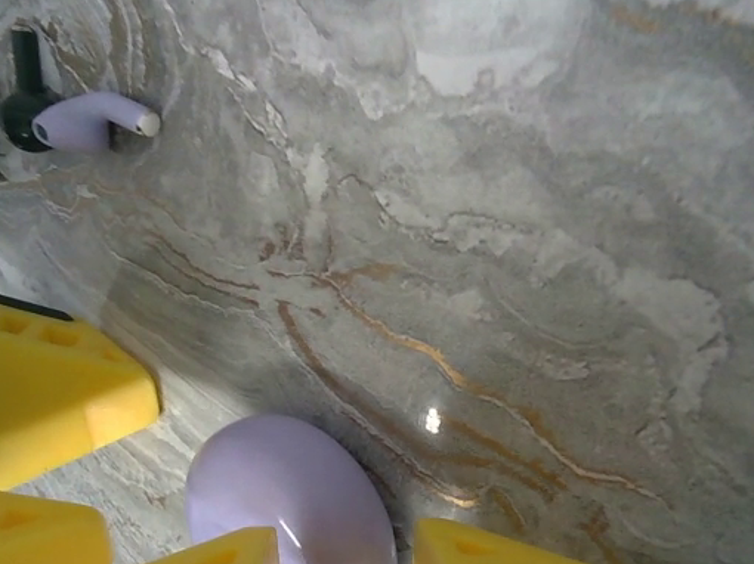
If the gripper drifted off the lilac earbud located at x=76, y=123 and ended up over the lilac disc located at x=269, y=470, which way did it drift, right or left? right
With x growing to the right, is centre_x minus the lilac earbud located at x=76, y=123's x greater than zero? yes
